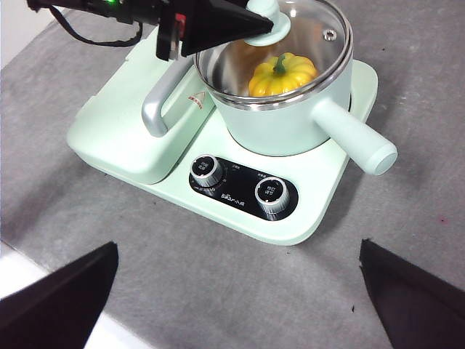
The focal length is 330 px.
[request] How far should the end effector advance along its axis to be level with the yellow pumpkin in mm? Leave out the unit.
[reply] 271
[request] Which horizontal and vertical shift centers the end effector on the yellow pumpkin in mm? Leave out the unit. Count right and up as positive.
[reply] (54, 45)
